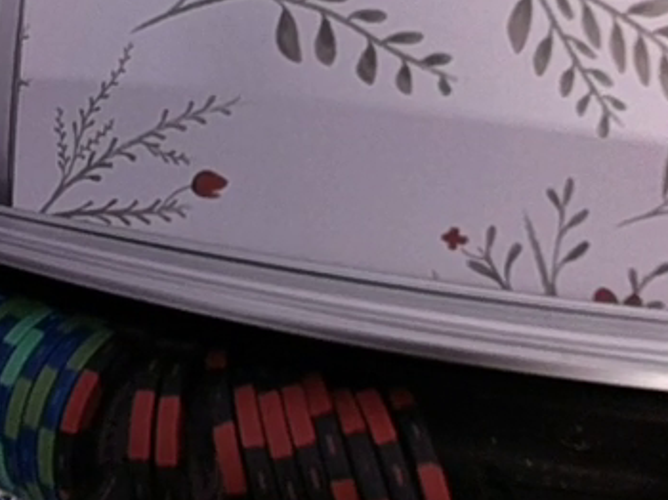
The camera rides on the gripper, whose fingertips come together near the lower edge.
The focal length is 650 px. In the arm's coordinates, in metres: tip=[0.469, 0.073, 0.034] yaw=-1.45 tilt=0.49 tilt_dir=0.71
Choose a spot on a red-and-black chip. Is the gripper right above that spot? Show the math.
Red-and-black chip: at (417, 439)
Where the gripper would land: (296, 495)
Gap right in the image ~ 0.019 m
Gap up in the image ~ 0.015 m
Image right, in the arm's axes = (cos(yaw), sin(yaw)) = (cos(-1.45), sin(-1.45)) = (0.121, -0.993)
Image up, in the arm's axes = (-sin(yaw), cos(yaw)) = (0.993, 0.121)
Move = gap right * image right + gap up * image up = 0.019 * (0.121, -0.993) + 0.015 * (0.993, 0.121) = (0.017, -0.017) m
Target = tip + move = (0.469, 0.073) + (0.017, -0.017) = (0.486, 0.056) m
Length of the move = sqrt(0.017**2 + (-0.017)**2) = 0.024 m
Lined up (within 0.02 m)? 0.024 >= 0.02, so no
